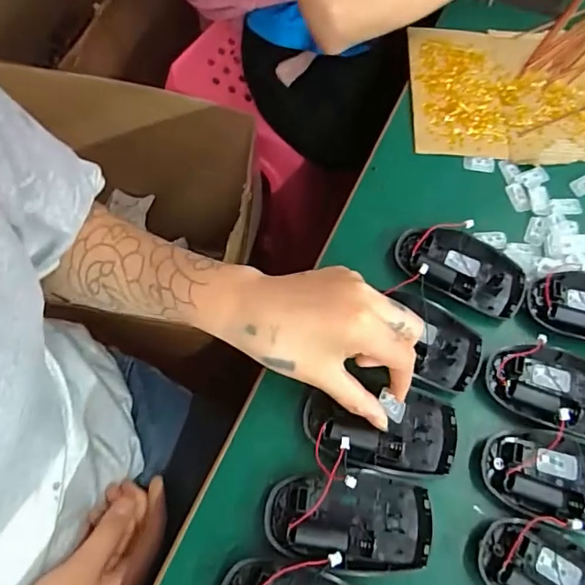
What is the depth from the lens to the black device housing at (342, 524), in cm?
31.5
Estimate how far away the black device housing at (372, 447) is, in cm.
34.0
